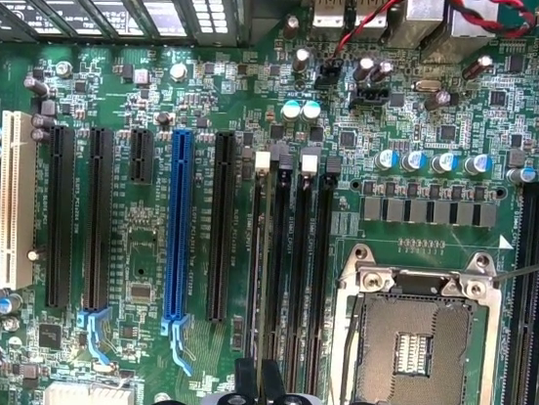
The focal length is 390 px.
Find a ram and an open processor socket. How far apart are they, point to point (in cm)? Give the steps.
Ram: pixel (258, 281), depth ≈ 19.0 cm
Open processor socket: pixel (417, 348), depth ≈ 18.5 cm
Gap across the image ≈ 8.3 cm
Depth gap = 19.0 - 18.5 = 0.5 cm
Distance = √(gap across the image² + depth gap²) = √(8.3² + 0.5²) = 8.3 cm
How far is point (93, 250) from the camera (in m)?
0.19
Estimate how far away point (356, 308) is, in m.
0.18
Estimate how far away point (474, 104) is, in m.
0.18
